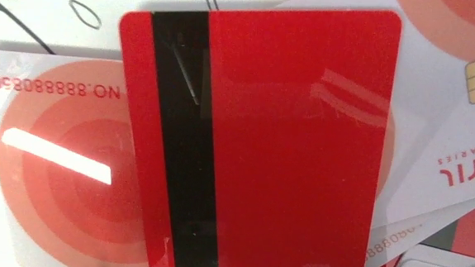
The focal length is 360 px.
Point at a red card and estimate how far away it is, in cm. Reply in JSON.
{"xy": [259, 86], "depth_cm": 7.3}
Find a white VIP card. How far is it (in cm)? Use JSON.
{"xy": [54, 96], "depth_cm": 7.6}
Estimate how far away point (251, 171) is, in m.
0.08
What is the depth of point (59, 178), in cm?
8.3
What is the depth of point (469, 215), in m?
0.09
